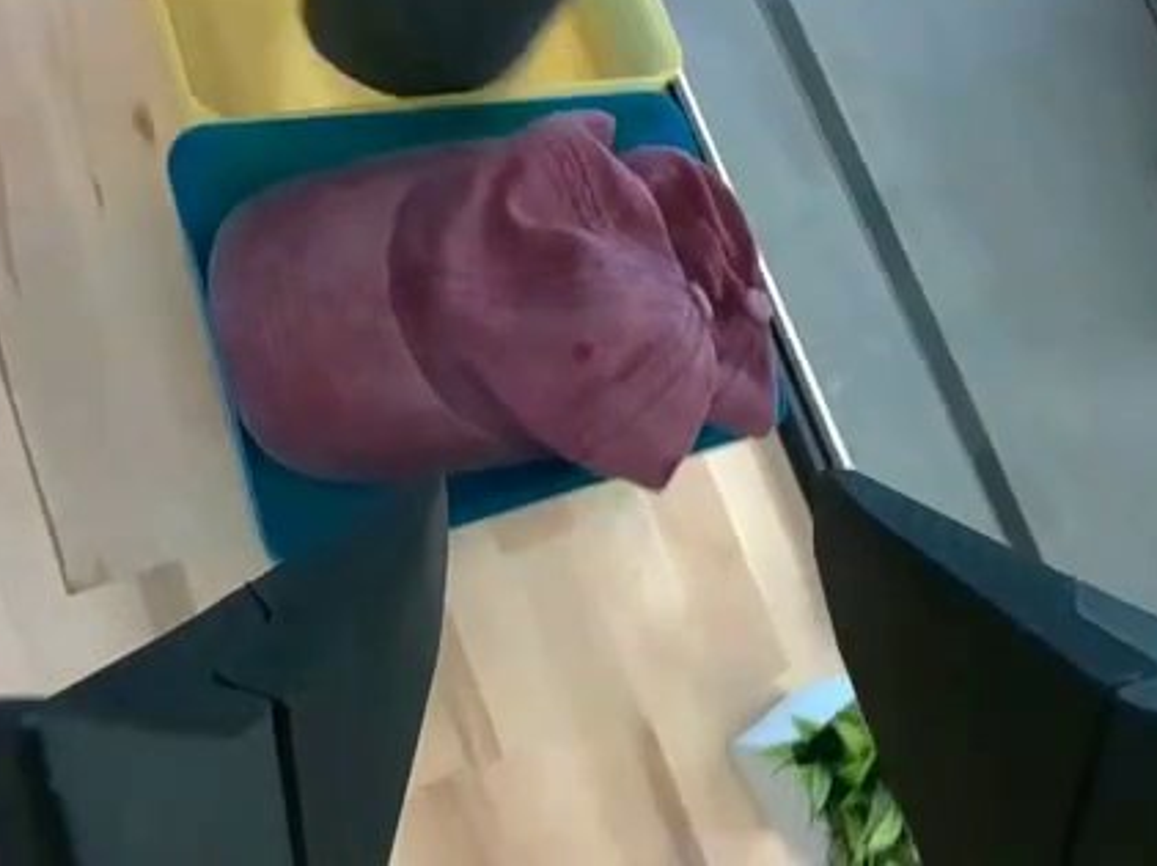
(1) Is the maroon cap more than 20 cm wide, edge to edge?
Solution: No
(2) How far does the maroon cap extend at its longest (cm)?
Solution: 25.1 cm
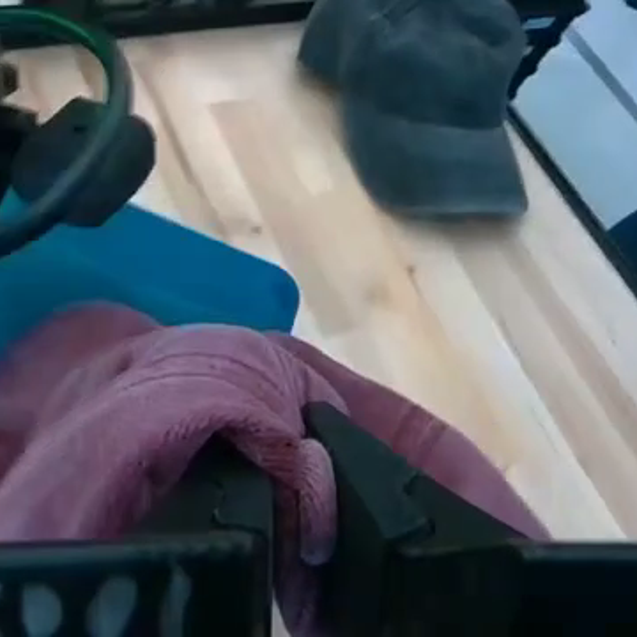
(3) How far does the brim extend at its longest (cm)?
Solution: 14.1 cm
